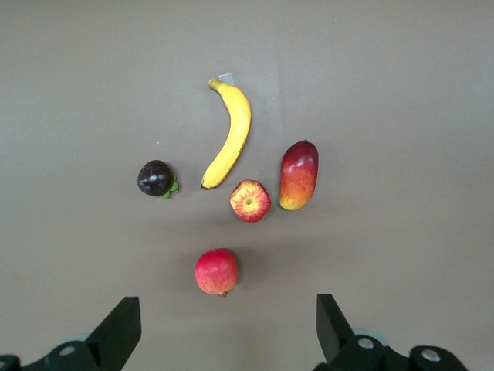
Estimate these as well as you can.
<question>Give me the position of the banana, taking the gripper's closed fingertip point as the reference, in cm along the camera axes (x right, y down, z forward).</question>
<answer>(-2.2, -15.2, 34.4)</answer>
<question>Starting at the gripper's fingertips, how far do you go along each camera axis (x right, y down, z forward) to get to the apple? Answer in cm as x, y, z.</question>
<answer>(1.2, -4.2, 33.2)</answer>
